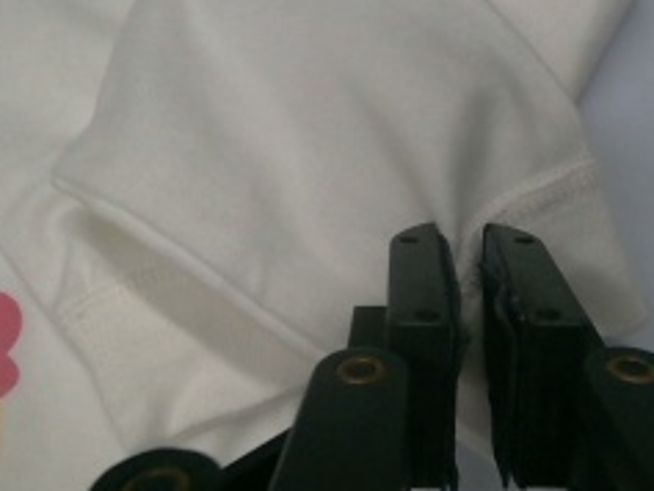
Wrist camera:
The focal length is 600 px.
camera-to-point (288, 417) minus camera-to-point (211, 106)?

Around -3.3 cm

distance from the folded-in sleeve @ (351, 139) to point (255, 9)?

Around 4.7 cm

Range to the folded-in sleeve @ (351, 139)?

Around 12.3 cm

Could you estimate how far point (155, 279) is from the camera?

Around 12.7 cm

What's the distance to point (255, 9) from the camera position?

Around 14.6 cm

